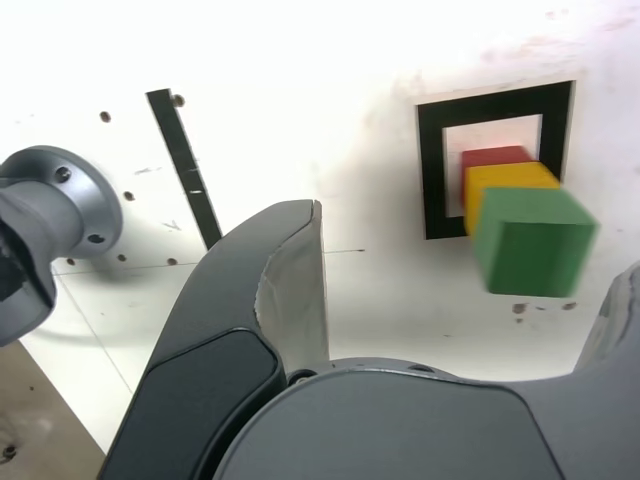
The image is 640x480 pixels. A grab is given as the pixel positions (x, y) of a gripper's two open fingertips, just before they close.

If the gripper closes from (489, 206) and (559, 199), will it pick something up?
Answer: No

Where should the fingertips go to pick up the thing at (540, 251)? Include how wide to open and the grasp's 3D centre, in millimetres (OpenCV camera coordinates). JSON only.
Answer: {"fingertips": [[470, 282], [587, 172]], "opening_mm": 80, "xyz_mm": [108, -4, 204]}

